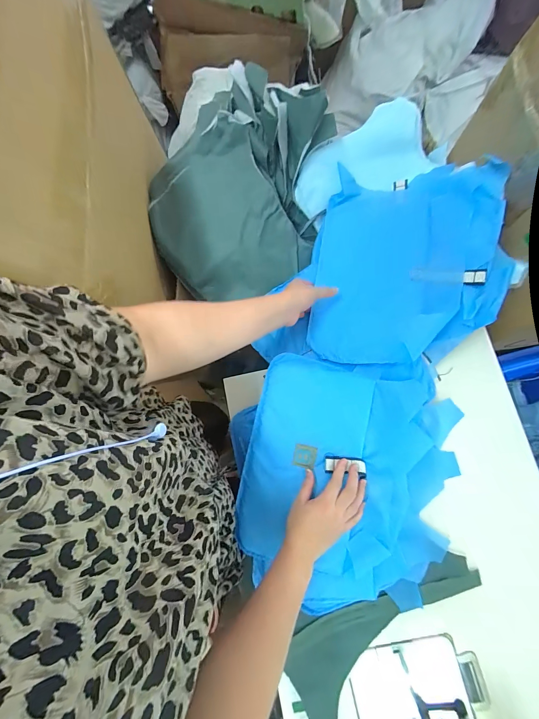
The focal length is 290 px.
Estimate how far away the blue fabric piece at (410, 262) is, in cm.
52.9
